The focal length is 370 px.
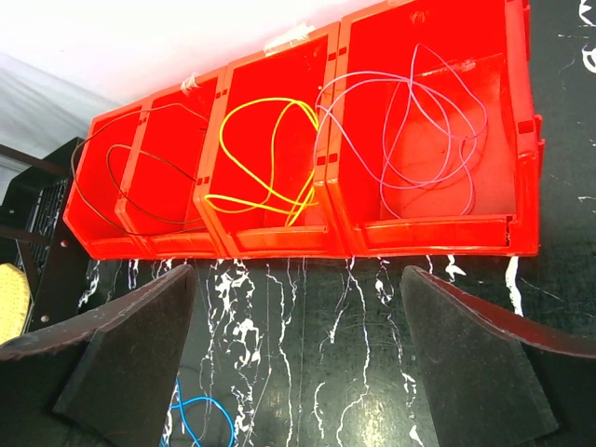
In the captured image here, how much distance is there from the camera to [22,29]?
1.336 feet

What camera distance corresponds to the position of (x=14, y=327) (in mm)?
467

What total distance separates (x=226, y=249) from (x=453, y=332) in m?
0.256

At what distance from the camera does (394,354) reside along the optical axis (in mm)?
266

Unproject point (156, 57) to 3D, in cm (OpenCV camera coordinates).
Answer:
(-17.7, -20.9, 44.3)

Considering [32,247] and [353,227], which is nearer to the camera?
[353,227]

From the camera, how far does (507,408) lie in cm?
7.5

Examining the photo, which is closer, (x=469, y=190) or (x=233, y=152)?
(x=469, y=190)

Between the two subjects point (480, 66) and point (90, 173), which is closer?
point (480, 66)

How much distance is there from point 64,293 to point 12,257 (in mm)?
286

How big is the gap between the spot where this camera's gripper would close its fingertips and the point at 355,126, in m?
0.155

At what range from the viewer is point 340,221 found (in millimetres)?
258

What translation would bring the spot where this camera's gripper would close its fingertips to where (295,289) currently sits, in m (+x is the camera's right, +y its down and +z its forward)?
(-0.004, 0.036, 0.178)

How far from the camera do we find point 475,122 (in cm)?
28.1

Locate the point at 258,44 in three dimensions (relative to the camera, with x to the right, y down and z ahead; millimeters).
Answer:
(-50, -212, 419)

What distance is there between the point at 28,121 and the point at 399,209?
0.620 metres

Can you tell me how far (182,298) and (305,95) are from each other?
280 millimetres

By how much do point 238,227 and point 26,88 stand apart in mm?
422

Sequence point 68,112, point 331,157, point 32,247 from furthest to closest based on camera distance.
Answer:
1. point 68,112
2. point 32,247
3. point 331,157

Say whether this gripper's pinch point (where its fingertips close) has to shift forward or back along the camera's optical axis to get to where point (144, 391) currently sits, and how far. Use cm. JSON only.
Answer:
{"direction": "back", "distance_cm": 4.7}

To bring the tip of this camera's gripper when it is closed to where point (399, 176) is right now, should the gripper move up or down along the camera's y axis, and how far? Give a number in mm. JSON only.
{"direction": "up", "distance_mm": 61}

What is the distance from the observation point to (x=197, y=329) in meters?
0.375

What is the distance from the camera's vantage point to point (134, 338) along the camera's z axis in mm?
96

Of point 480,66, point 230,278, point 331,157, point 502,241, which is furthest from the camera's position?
point 230,278

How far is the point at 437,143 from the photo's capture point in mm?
293

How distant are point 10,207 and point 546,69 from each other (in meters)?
0.810

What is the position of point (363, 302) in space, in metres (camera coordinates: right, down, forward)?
(0.049, 0.059, 0.290)
